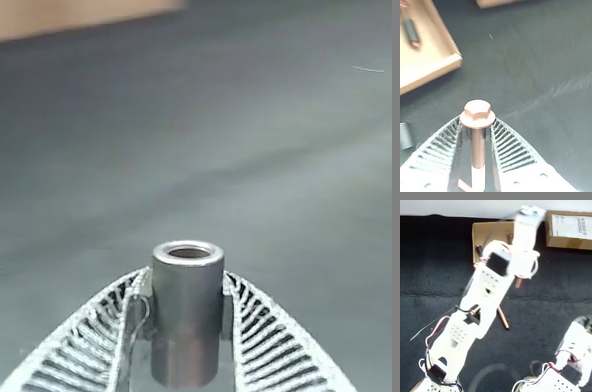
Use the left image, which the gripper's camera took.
Query: Could you tell me the width of the sleeve at column 186, row 319?
Result: 1.8 cm
Query: Please tell me how long the sleeve at column 186, row 319 is.
Result: 3.9 cm
Query: What distance separates the sleeve at column 186, row 319 from the camera?
Result: 11.6 cm
